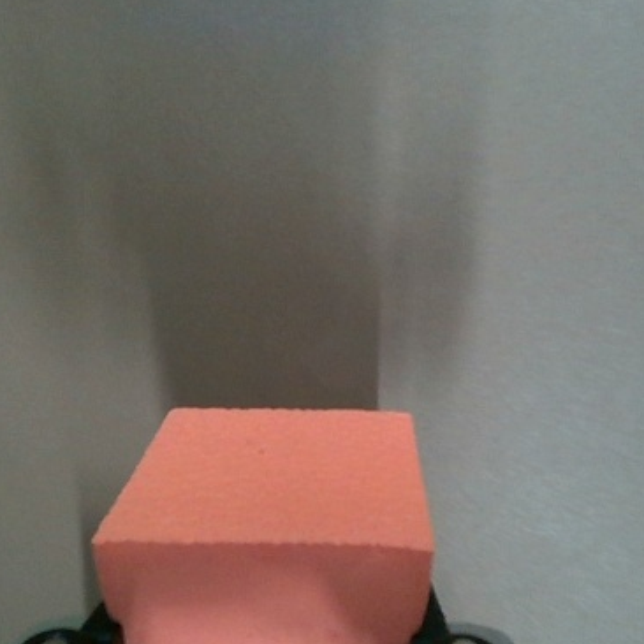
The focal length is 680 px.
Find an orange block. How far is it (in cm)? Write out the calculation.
Position in the image: (264, 546)
Opposite edges: (102, 588), (428, 588)
Apparent size = 428 - 102 = 326 px
True size: about 5.6 cm
Depth = focal length * true size / apparent size = 680 * 5.6 / 326 = 11.7 cm
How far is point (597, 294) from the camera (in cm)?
19.5
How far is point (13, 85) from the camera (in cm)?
20.5
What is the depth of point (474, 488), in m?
0.21
